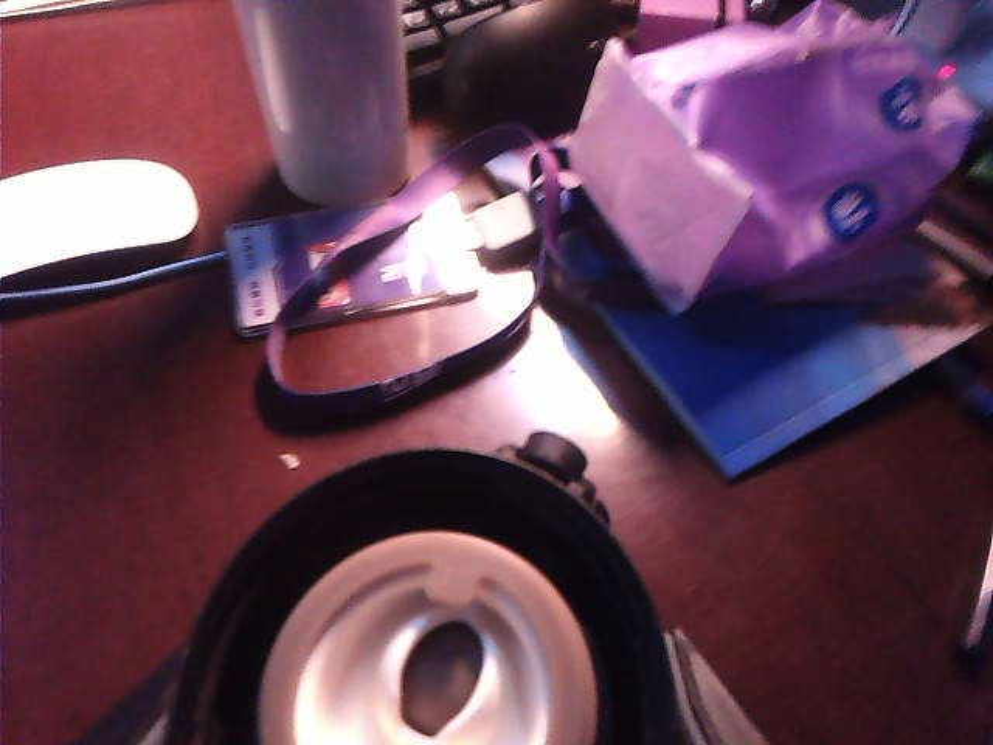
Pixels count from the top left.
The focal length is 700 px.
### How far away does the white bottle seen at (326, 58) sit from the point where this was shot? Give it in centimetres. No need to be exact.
28

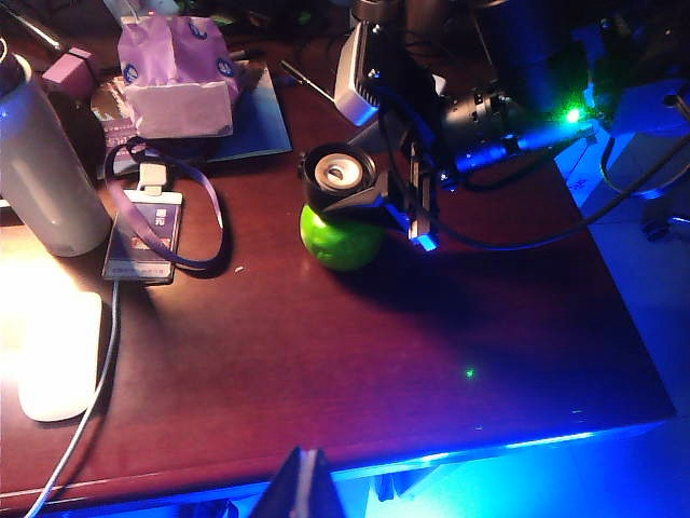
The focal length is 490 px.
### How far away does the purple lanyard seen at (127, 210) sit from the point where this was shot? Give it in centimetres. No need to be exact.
49

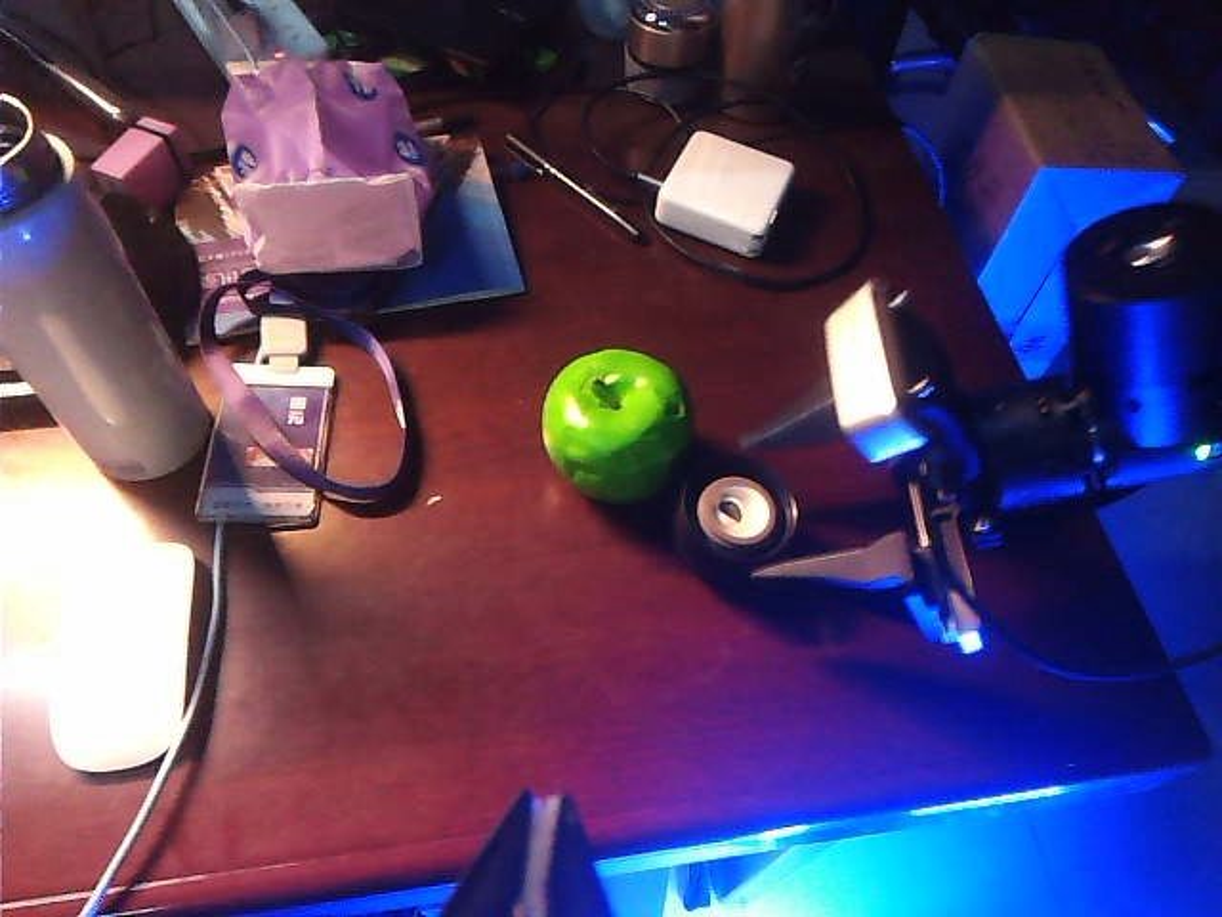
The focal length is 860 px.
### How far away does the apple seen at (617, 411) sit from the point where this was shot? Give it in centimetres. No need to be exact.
44

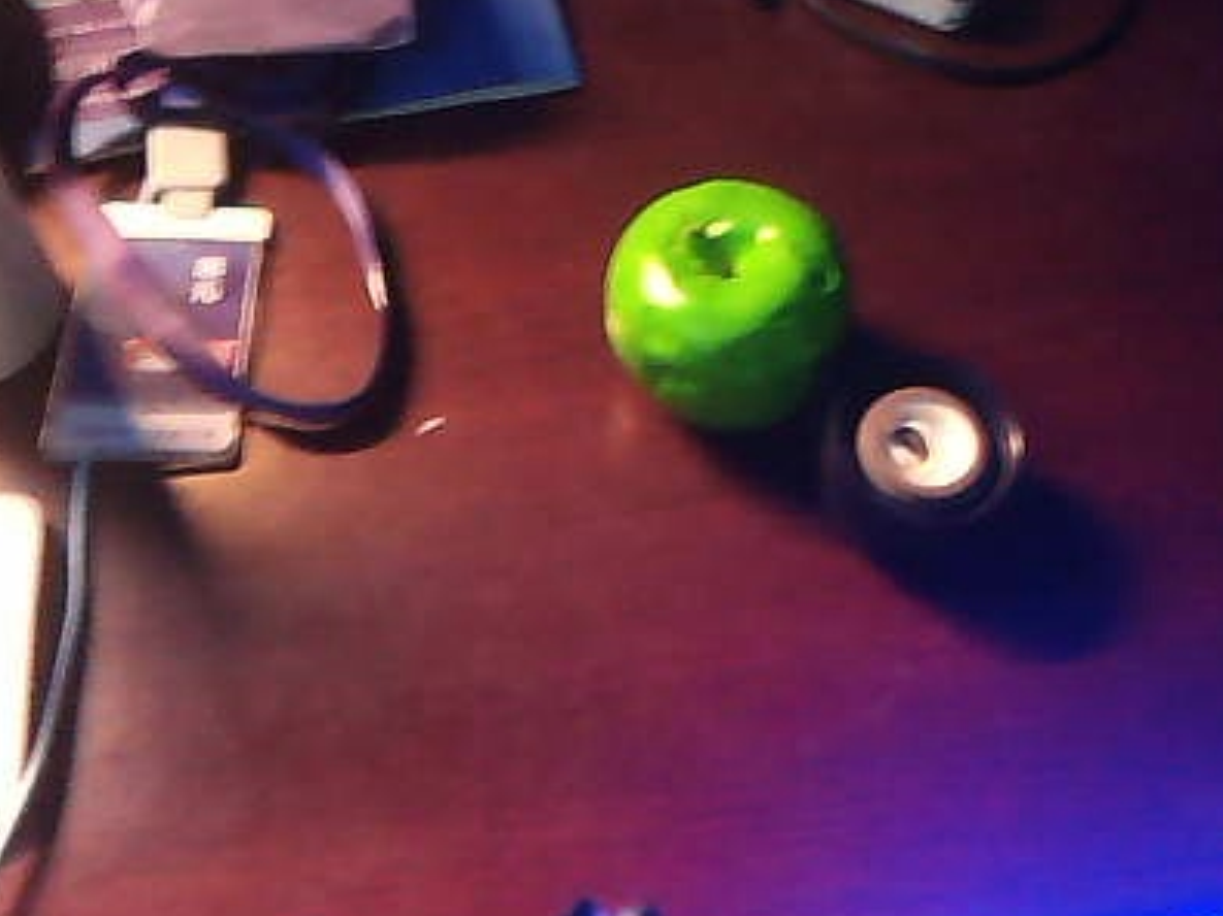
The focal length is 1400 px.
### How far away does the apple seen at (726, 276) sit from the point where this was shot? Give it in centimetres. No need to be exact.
44

